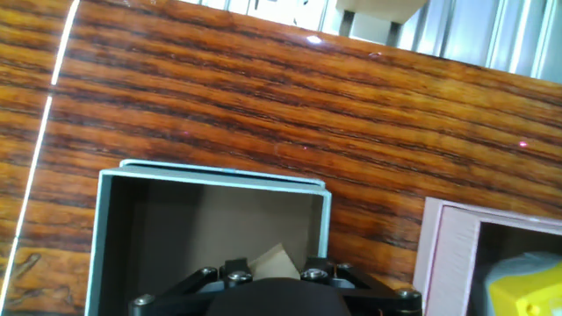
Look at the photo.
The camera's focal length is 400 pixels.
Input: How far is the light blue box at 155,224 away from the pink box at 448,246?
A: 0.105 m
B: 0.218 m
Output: B
